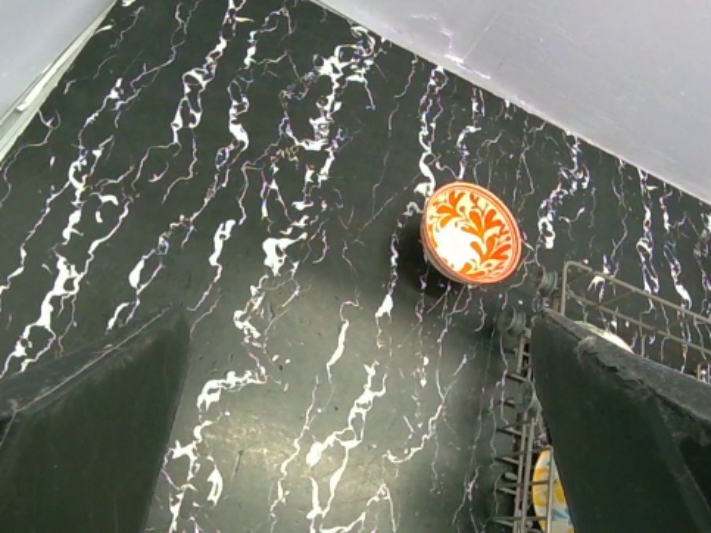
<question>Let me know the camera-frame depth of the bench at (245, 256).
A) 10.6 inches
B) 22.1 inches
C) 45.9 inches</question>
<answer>B)</answer>
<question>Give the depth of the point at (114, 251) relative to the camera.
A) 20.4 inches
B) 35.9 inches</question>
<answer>A)</answer>
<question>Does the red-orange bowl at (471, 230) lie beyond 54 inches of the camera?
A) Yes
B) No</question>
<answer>B)</answer>
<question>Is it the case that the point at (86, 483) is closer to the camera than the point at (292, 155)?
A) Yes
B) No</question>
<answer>A)</answer>
